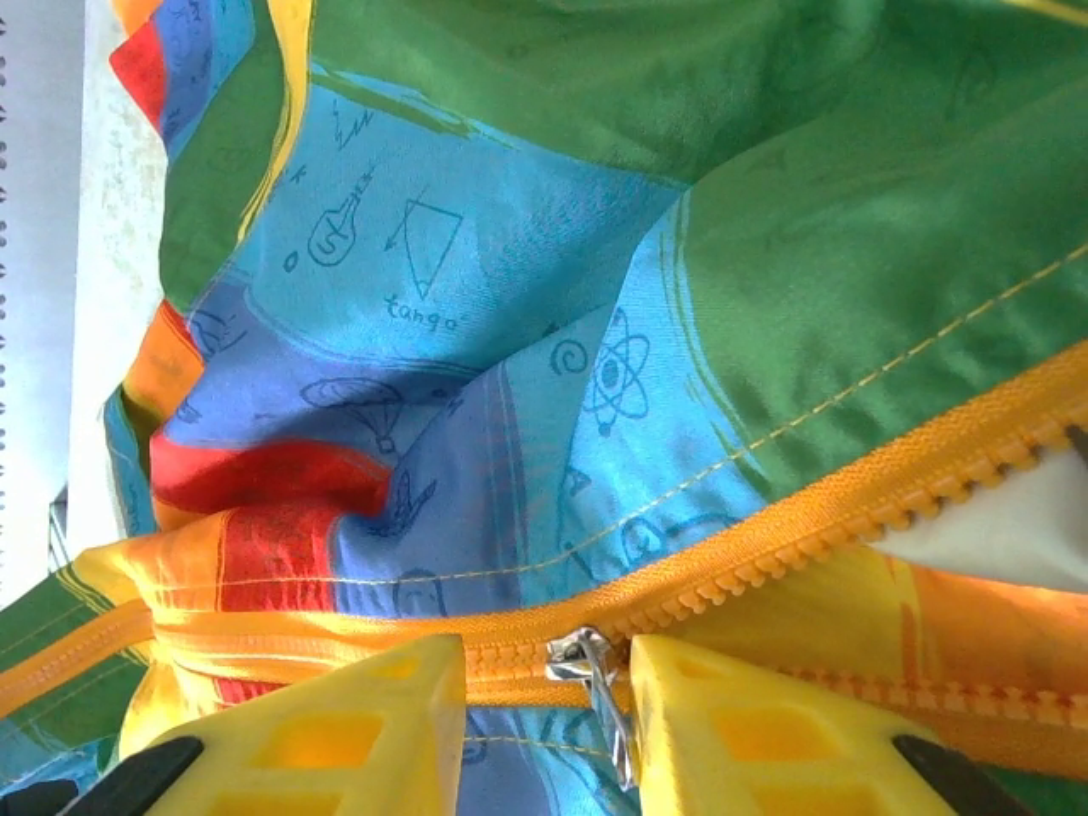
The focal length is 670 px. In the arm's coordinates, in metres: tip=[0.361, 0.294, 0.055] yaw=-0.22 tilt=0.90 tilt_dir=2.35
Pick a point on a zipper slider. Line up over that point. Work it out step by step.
Zipper slider: pixel (583, 662)
Where the gripper would land: (570, 659)
Error right in the image ≈ 0.002 m
Error up in the image ≈ 0.000 m
Image right, in the arm's axes = (cos(yaw), sin(yaw)) = (cos(-0.22), sin(-0.22)) = (0.976, -0.218)
Image up, in the arm's axes = (-sin(yaw), cos(yaw)) = (0.218, 0.976)
Move = error right × image right + error up × image up = 0.002 × (0.976, -0.218) + 0.000 × (0.218, 0.976) = (0.002, 0.000) m
Goal = tip + move = (0.361, 0.294) + (0.002, 0.000) = (0.363, 0.294) m
Distance to move = √(0.002² + 0.000²) = 0.002 m
Lined up already (within 0.02 m)? 0.002 < 0.02, so yes
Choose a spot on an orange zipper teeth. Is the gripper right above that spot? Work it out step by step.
Orange zipper teeth: pixel (850, 510)
Where the gripper would land: (570, 659)
Error right in the image ≈ 0.037 m
Error up in the image ≈ 0.025 m
Image right, in the arm's axes = (cos(yaw), sin(yaw)) = (cos(-0.22), sin(-0.22)) = (0.976, -0.218)
Image up, in the arm's axes = (-sin(yaw), cos(yaw)) = (0.218, 0.976)
Move = error right × image right + error up × image up = 0.037 × (0.976, -0.218) + 0.025 × (0.218, 0.976) = (0.042, 0.016) m
Goal = tip + move = (0.361, 0.294) + (0.042, 0.016) = (0.403, 0.310) m
Distance to move = √(0.042² + 0.016²) = 0.045 m
Lined up (within 0.02 m)? 0.045 ≥ 0.02, so no
